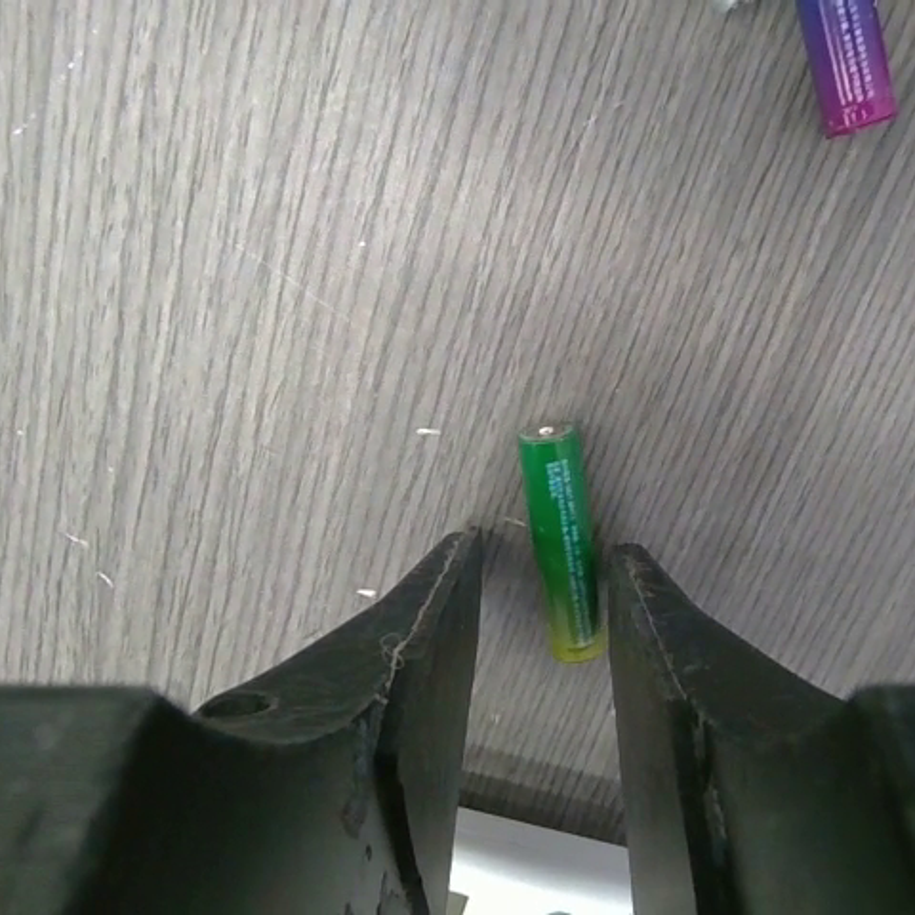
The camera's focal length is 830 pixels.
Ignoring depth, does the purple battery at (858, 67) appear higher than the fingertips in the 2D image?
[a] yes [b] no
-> a
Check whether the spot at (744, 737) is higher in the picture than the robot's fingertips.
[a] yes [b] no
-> b
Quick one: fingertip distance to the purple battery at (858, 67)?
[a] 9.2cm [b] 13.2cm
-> a
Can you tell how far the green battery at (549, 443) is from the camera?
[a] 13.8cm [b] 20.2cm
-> a
